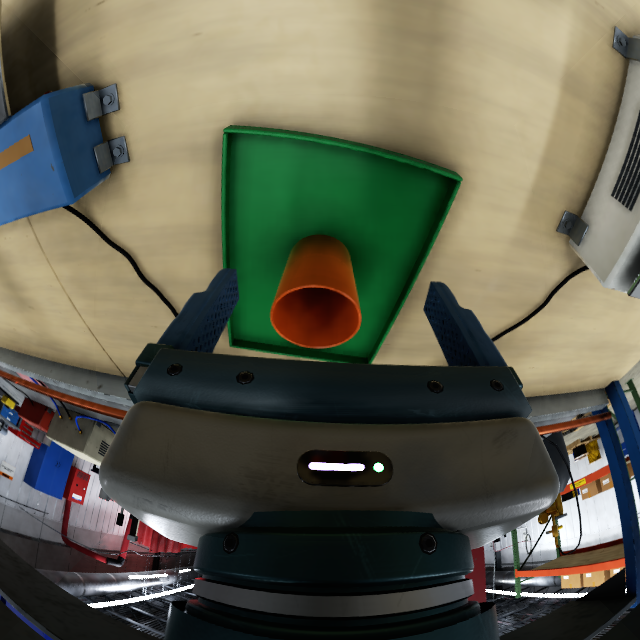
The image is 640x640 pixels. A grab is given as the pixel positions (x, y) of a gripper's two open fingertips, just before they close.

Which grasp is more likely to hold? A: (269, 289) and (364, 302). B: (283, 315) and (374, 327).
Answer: A

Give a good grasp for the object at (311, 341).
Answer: [[266, 291], [368, 298]]

